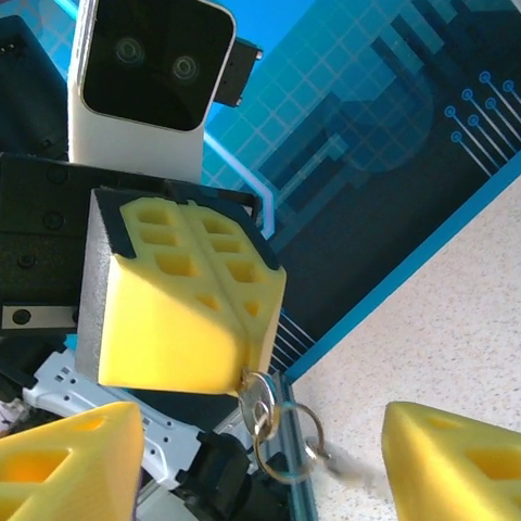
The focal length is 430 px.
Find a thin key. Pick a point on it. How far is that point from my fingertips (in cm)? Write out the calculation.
Where the fingertips would meet: pixel (261, 422), depth ~ 9.3 cm
Thin key: pixel (259, 407), depth ~ 9.0 cm
Forward = object depth - fingertip depth = 9.0 - 9.3 = -0.3 cm
Right of the fingertips ~ 0.0 cm
Down from the fingertips ~ -0.4 cm
Total distance = sqrt(forward**2 + right**2 + down**2) = sqrt((-0.3)**2 + 0.0**2 + (-0.4)**2) = 0.5 cm
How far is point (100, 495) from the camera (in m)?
0.073
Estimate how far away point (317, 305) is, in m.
0.794
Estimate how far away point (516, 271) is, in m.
0.514
